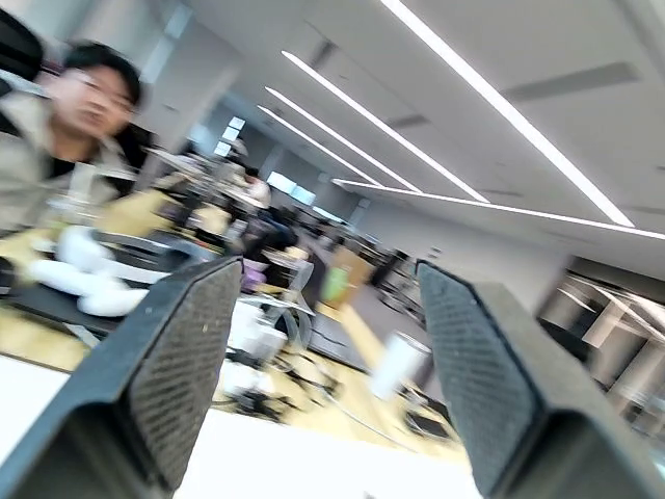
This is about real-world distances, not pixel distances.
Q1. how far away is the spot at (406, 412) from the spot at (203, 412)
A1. My estimate is 85.5 cm.

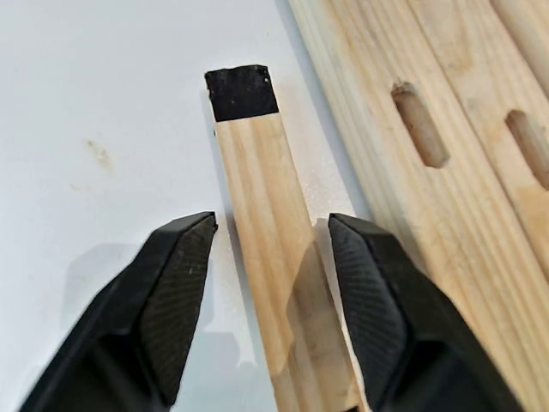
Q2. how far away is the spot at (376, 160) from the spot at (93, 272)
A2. My estimate is 12.1 cm.

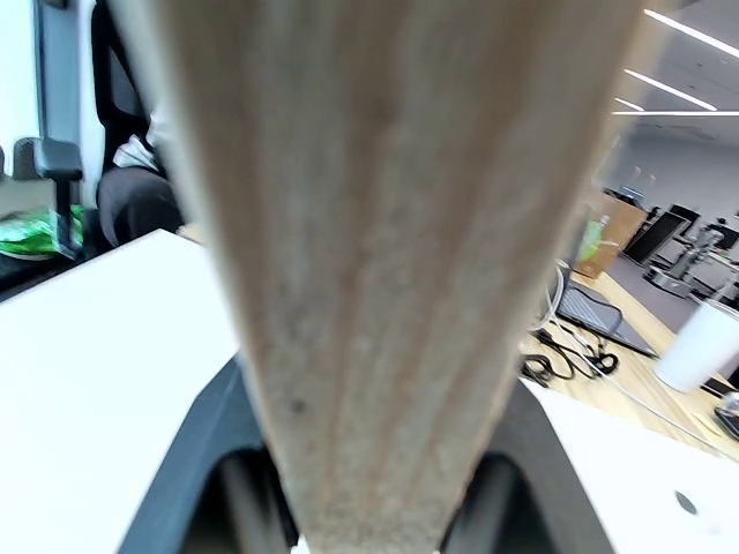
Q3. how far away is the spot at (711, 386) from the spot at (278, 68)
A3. My estimate is 103.4 cm.

